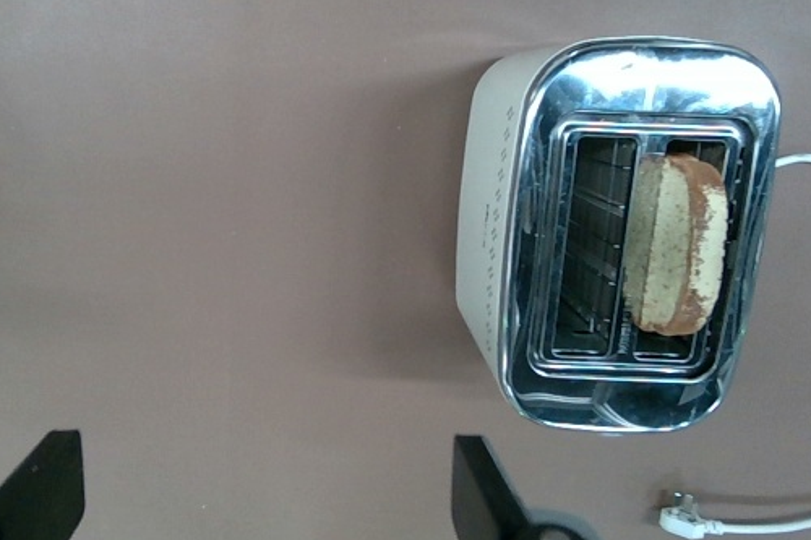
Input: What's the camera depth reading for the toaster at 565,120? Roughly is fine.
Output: ~368 millimeters
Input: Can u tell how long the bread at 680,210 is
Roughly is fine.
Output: ~106 millimeters
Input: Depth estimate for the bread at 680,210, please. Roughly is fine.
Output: ~355 millimeters
